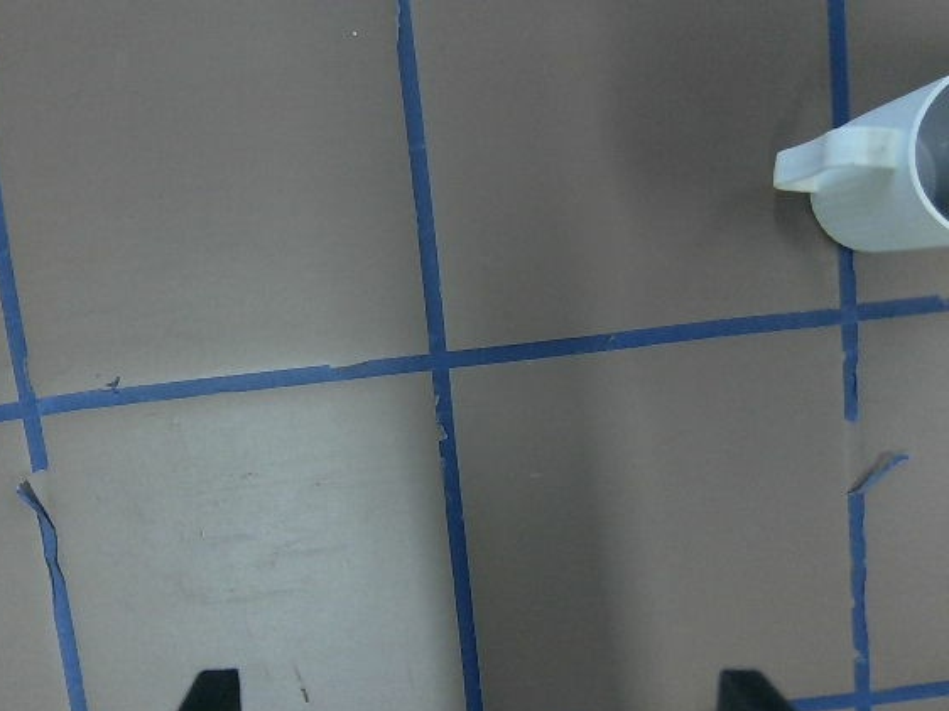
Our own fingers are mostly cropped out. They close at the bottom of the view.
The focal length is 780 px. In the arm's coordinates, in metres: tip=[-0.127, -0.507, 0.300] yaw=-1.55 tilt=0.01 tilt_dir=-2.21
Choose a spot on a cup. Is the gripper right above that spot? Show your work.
Cup: at (882, 168)
Going straight down, the gripper lands at: (430, 448)
Gap right in the image ≈ 0.208 m
Gap up in the image ≈ 0.143 m
Image right, in the arm's axes = (cos(yaw), sin(yaw)) = (cos(-1.55), sin(-1.55)) = (0.021, -1.000)
Image up, in the arm's axes = (-sin(yaw), cos(yaw)) = (1.000, 0.021)
Move = gap right × image right + gap up × image up = 0.208 × (0.021, -1.000) + 0.143 × (1.000, 0.021) = (0.147, -0.205) m
New position = tip + move = (-0.127, -0.507) + (0.147, -0.205) = (0.020, -0.712) m
Distance to move = √(0.147² + (-0.205)²) = 0.252 m
Lined up (within 0.02 m)? 0.252 ≥ 0.02, so no
